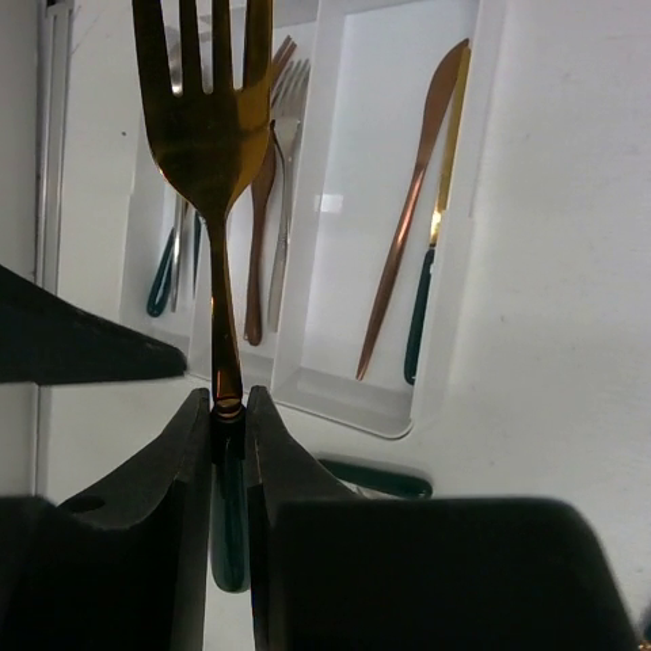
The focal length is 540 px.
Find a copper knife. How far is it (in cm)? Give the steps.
Location: (441, 91)
Endpoints: (359, 359), (454, 46)
Size in pixels = √((454 - 359)² + (359 - 46)²) = 327 px
True size ≈ 19.7 cm
Depth = focal length × true size / size in pixels = 540 × 19.7 / 327 = 32.5 cm
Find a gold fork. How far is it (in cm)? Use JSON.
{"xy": [209, 136], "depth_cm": 11.5}
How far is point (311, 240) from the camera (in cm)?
37.6
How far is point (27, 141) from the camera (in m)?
0.681
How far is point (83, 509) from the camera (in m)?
0.070
